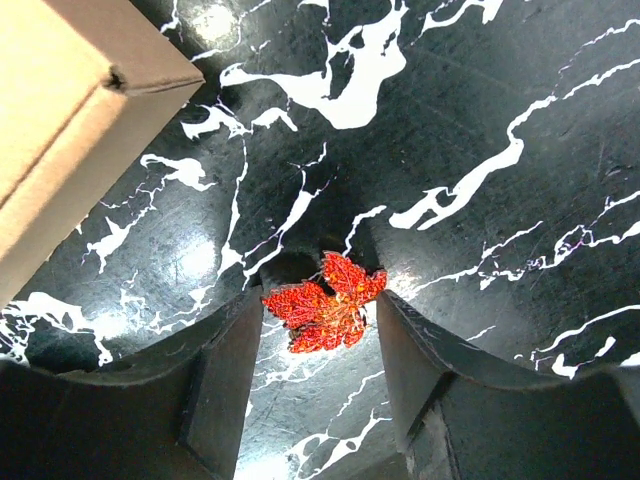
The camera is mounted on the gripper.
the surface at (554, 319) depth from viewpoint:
0.17 metres
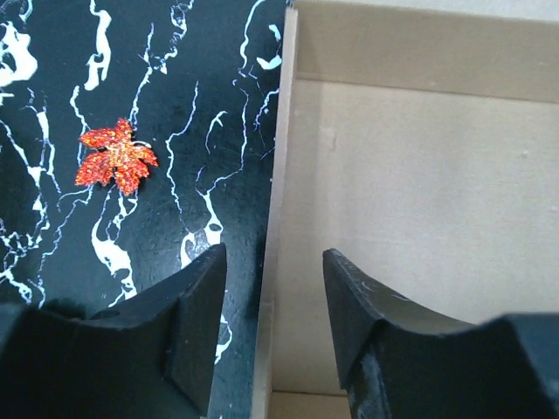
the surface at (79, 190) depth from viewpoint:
0.21 metres
